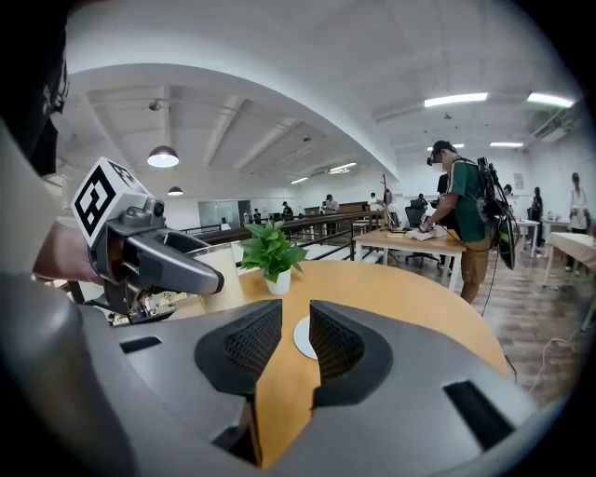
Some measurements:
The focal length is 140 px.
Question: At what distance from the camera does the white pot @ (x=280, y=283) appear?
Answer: From the viewpoint of this photo, the white pot @ (x=280, y=283) is 1.6 feet away.

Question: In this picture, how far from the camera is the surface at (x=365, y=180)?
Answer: The camera is separated from the surface at (x=365, y=180) by 18.2 feet.

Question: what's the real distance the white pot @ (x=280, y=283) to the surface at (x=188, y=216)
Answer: The distance from the white pot @ (x=280, y=283) to the surface at (x=188, y=216) is 21.1 feet.

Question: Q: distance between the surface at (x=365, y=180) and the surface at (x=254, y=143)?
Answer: distance from the surface at (x=365, y=180) to the surface at (x=254, y=143) is roughly 15.3 feet

